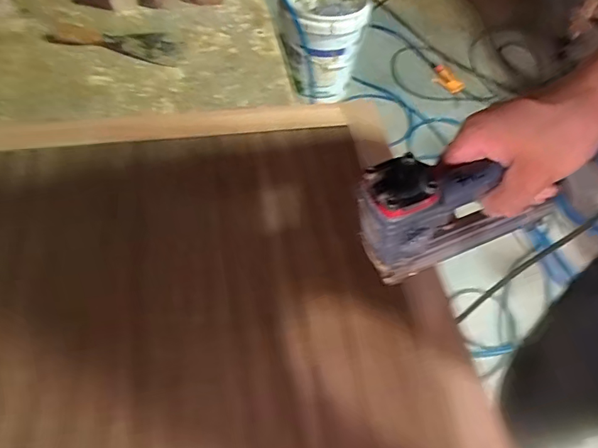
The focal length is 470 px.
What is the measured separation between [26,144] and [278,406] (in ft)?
1.470

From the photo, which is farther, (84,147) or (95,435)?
(84,147)

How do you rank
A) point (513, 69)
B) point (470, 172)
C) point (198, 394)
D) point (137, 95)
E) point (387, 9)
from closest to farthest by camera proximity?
point (470, 172) → point (198, 394) → point (137, 95) → point (513, 69) → point (387, 9)

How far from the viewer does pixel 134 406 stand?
40.4cm

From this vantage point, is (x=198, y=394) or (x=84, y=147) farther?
(x=84, y=147)

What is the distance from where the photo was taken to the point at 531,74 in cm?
198.8

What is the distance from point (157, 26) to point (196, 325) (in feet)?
1.857

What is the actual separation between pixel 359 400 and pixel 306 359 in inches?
2.32

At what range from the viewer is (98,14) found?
2.606ft

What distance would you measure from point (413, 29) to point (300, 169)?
1.900 metres

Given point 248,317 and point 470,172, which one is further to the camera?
point 248,317

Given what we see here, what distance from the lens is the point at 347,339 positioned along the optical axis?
17.24 inches

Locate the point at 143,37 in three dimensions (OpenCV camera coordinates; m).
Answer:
(-0.254, -0.304, 0.762)

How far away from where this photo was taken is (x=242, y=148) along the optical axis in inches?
23.06

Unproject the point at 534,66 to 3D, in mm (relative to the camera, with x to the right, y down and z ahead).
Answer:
(996, -666, 1974)

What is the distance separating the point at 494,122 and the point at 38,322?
41.8 cm

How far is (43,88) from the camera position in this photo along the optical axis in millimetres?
680

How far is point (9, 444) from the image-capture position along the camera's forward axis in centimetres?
37.7

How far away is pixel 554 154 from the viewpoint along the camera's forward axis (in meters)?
0.326

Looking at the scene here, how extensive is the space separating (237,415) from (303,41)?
4.324ft

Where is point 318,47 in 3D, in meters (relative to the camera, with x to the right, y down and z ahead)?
(0.063, -0.583, 1.537)

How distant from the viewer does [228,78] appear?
0.709m

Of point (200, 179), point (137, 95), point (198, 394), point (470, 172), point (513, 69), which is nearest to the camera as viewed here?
point (470, 172)
